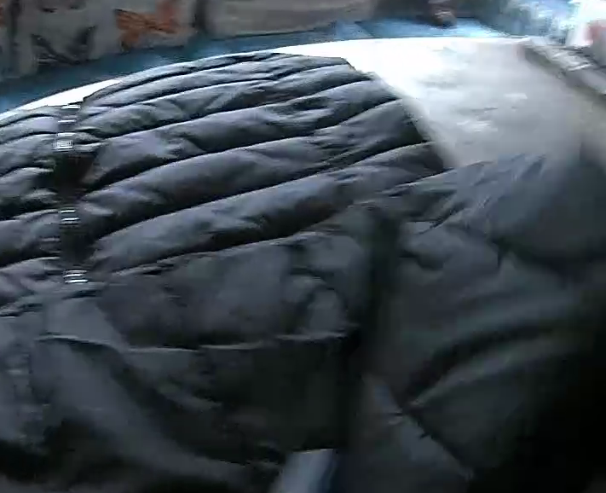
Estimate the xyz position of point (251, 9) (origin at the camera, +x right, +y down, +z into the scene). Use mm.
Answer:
(-214, -815, 1672)

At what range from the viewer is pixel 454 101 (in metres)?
0.43

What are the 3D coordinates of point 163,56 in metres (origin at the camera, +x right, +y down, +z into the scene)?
(-0.454, -0.583, 1.500)

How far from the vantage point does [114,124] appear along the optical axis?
0.964 feet

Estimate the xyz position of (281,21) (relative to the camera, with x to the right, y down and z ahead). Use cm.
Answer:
(-11.0, -78.6, 171.4)

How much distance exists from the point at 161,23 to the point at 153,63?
23.3 cm

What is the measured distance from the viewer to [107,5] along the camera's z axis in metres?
1.49

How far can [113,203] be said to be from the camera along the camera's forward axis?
235 mm

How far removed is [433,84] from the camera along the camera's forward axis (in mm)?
457

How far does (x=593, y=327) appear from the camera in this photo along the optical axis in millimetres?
103

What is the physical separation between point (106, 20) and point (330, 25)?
2.553 ft

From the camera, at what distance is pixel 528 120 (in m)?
0.41

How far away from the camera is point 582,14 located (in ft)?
4.76

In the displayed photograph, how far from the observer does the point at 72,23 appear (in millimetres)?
1476
